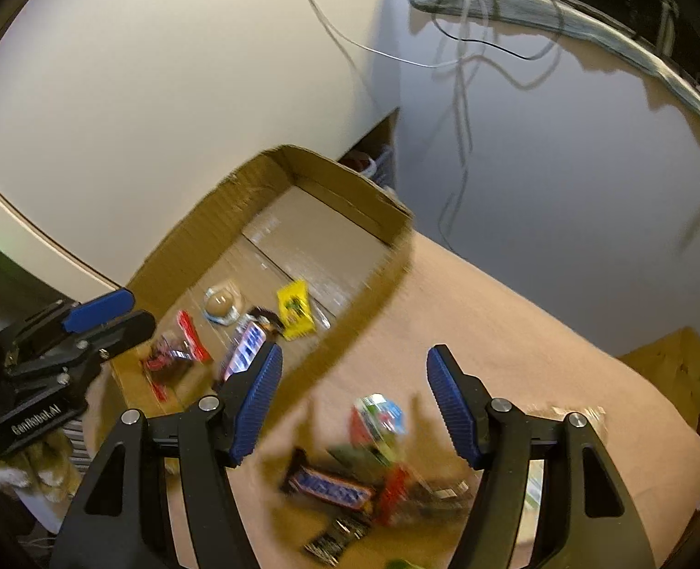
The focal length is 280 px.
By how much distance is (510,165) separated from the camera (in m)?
0.476

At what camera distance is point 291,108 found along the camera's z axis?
0.347 meters

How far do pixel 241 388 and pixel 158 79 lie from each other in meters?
0.307

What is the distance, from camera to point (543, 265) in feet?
2.000

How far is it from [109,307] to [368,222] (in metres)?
0.220

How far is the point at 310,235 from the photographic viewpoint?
266 millimetres

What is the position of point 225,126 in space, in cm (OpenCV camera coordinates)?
(-15.4, -19.3, 28.6)

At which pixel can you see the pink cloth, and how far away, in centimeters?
(511, 317), 20.3 centimeters

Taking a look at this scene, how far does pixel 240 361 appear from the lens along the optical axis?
205 mm

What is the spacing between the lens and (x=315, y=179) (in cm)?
25.9

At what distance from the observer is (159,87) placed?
0.188 meters

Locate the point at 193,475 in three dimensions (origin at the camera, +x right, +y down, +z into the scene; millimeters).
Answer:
(-35, 43, 45)

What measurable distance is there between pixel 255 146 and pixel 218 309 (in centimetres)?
23.2

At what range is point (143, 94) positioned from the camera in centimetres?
17.9

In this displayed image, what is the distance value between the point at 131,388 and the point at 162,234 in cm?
19.3

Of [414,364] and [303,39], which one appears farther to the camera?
[303,39]

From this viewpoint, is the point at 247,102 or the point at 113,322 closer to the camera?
the point at 113,322

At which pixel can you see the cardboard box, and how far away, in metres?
(332, 188), 0.248 metres

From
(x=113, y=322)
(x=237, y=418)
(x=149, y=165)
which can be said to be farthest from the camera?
(x=149, y=165)
